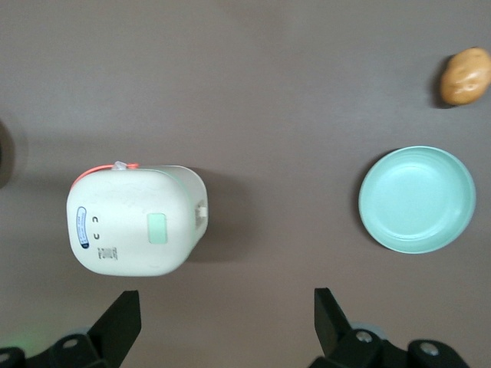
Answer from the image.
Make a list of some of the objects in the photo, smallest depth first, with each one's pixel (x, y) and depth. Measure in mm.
- brown potato: [466, 77], 469 mm
- turquoise plate: [420, 199], 542 mm

